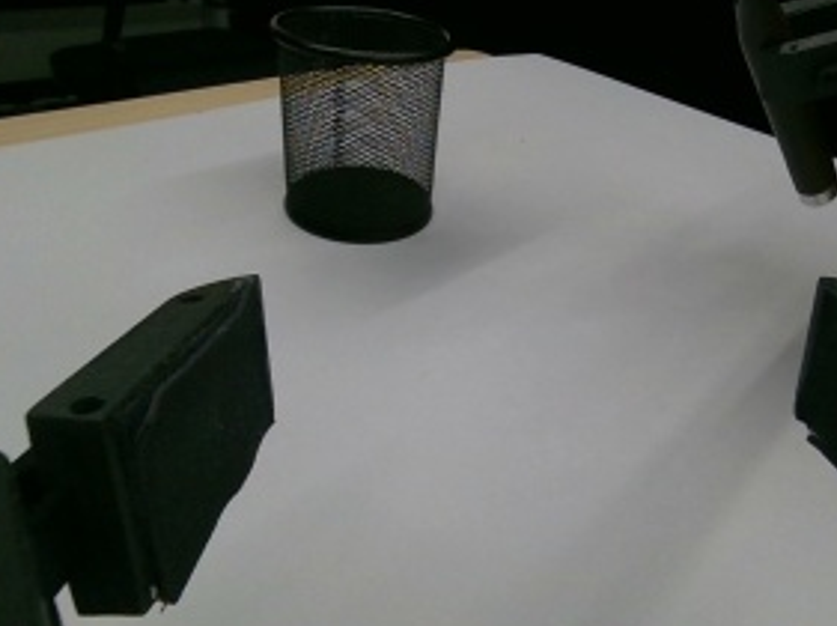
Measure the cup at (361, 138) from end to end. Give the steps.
Real span ≈ 12.9 cm
Opposite edges: (361, 7), (361, 242)
Span in pixels = 242 − 7 = 235 px
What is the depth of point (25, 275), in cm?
28.4
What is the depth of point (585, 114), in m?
0.57
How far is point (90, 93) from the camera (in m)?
1.06
